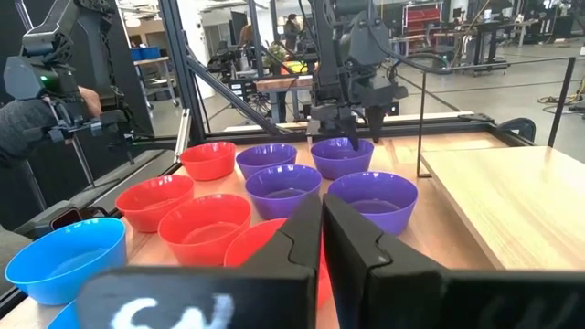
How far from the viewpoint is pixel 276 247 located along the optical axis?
2.65 inches

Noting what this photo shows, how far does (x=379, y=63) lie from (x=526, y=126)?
48.0cm

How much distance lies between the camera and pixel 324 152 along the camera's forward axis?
2.318 feet

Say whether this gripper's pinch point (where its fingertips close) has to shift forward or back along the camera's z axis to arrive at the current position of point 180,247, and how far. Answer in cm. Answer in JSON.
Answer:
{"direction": "forward", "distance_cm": 29.3}

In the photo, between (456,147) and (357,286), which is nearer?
(357,286)

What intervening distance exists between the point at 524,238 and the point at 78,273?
523mm

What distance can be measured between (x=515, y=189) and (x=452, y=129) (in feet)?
1.463

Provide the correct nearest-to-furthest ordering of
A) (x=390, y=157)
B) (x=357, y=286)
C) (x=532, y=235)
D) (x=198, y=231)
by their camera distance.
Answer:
(x=357, y=286)
(x=532, y=235)
(x=198, y=231)
(x=390, y=157)

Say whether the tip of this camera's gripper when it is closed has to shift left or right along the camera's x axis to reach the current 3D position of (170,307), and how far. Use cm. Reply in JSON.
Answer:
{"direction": "left", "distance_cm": 2.6}

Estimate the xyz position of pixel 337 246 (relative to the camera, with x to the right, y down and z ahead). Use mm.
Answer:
(12, 22, 84)

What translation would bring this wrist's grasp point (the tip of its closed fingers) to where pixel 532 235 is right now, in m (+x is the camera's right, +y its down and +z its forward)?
(0.257, 0.059, 0.224)

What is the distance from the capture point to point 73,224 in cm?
45.3

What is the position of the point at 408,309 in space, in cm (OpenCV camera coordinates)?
(1.8, 2.2, 4.6)

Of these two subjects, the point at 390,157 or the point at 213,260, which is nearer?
the point at 213,260

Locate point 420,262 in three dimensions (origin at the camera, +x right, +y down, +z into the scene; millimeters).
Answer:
(26, 20, 61)

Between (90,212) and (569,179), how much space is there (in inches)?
30.75

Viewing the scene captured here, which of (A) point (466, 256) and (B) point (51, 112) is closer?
(A) point (466, 256)

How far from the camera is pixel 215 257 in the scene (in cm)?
41.3

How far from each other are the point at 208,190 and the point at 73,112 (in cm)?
29.2

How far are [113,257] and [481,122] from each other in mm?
903

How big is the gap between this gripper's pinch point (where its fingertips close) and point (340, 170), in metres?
0.518

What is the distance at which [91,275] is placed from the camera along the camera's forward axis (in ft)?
1.243

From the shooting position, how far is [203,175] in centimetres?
70.3

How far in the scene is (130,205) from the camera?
1.825 ft

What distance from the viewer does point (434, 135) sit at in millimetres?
833

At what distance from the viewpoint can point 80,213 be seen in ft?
1.694

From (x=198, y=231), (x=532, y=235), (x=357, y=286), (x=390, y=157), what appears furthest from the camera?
(x=390, y=157)
